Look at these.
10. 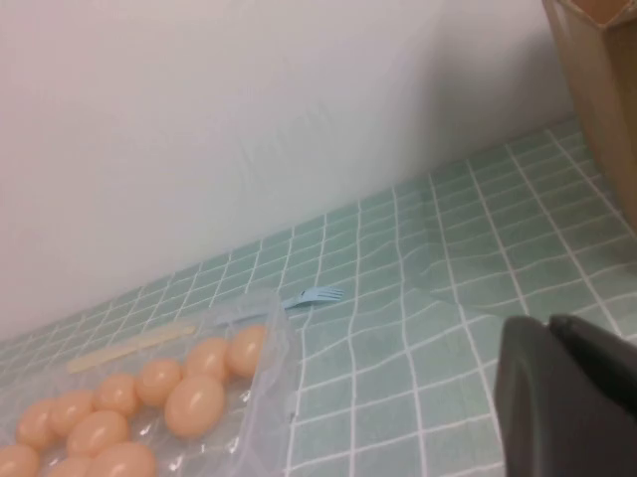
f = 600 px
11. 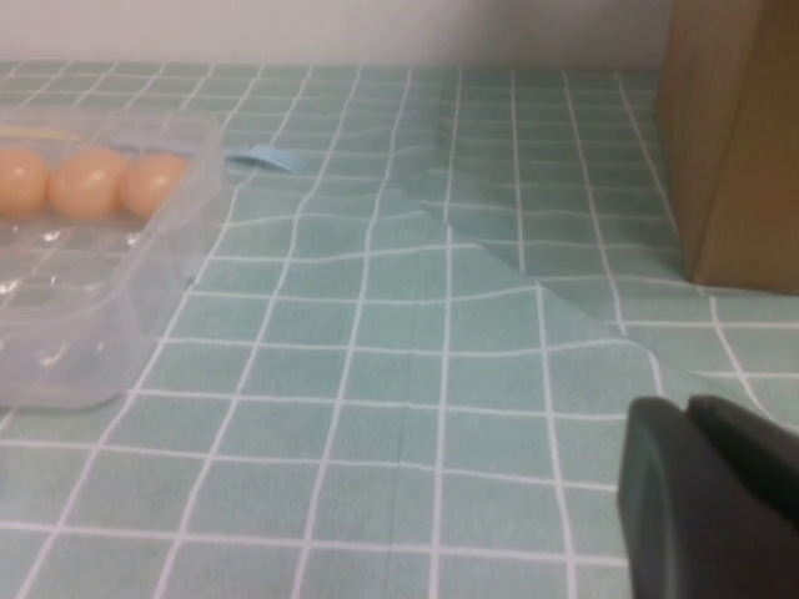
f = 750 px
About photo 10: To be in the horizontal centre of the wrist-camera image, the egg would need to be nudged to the right.
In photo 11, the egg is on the left.
